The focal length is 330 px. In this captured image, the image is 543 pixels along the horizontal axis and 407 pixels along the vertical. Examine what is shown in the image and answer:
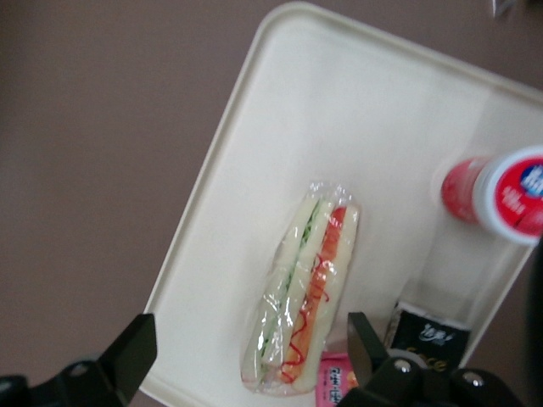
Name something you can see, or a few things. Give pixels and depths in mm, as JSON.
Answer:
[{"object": "red-and-white bottle", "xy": [500, 191], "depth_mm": 181}, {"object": "sandwich", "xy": [301, 292], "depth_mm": 226}, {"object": "small black carton", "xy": [428, 337], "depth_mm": 247}]

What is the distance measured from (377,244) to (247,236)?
0.113m

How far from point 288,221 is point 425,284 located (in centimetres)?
12.6

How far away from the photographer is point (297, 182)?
28.3 cm

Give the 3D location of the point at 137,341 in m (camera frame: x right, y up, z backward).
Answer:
(-0.051, -0.051, -0.120)

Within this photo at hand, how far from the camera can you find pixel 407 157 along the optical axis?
266mm

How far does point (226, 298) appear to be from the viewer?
0.303m

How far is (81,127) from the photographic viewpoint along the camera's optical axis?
315 mm

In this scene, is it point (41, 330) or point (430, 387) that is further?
point (41, 330)

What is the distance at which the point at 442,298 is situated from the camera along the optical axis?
0.887ft

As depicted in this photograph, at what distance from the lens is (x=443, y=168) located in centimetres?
26.2

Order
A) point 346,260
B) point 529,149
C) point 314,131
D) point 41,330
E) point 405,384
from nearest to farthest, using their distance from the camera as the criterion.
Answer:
point 405,384 < point 529,149 < point 346,260 < point 314,131 < point 41,330

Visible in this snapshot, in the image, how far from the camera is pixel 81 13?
12.01 inches

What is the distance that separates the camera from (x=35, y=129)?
324mm

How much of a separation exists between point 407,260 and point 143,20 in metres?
0.316

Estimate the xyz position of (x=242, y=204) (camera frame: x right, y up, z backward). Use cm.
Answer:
(-2.9, -0.1, -29.3)

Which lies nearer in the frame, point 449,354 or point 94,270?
point 449,354

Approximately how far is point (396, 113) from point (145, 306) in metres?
0.291
